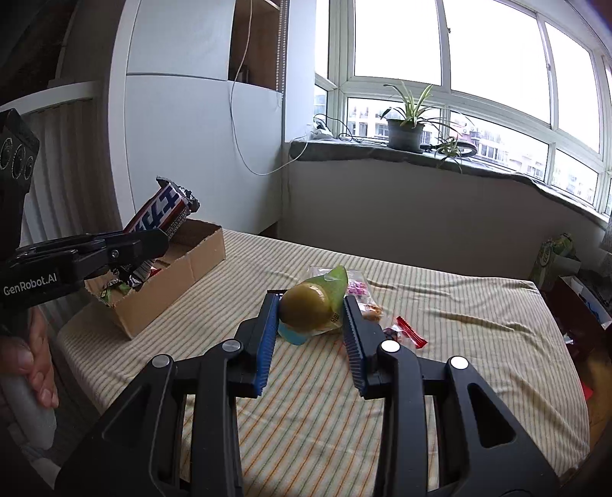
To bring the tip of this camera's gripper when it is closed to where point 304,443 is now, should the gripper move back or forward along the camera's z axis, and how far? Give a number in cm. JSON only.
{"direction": "forward", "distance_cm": 1.9}

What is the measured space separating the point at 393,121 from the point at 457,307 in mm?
686

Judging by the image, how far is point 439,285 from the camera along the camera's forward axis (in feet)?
1.169

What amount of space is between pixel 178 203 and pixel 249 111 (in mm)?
617

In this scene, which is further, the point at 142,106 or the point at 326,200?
the point at 326,200

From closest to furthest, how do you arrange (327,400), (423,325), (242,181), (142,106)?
(327,400)
(423,325)
(142,106)
(242,181)

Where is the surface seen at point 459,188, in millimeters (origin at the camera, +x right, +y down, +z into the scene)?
(505, -176, 647)

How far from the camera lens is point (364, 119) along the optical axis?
137.1cm

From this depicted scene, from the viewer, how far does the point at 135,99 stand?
0.964ft

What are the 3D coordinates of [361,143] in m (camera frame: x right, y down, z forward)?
(0.198, -0.358, 0.796)

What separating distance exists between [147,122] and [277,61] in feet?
1.837

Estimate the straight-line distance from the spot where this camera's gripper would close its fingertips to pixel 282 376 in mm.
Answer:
139

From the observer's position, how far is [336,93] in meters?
1.307

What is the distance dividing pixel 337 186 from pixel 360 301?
609 mm

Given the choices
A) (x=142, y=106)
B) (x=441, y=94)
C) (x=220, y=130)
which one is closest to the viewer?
(x=142, y=106)

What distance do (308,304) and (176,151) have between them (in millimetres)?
492

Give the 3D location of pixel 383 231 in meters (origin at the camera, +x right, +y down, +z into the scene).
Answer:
(0.273, -0.037, 0.810)

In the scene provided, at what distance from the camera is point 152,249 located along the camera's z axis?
124mm

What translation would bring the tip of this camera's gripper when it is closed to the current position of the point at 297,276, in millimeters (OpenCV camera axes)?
(-17, 21, 255)

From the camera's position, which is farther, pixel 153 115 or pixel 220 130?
pixel 220 130

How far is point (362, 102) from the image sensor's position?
1328 mm

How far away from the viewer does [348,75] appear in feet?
4.080

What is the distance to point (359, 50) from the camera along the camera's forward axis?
1148mm

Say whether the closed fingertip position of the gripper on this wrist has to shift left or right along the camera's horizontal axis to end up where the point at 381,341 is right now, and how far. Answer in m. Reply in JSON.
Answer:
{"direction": "right", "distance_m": 0.027}

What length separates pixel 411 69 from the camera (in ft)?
3.584

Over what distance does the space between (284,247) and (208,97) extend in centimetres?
41.9

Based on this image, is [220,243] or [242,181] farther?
[242,181]
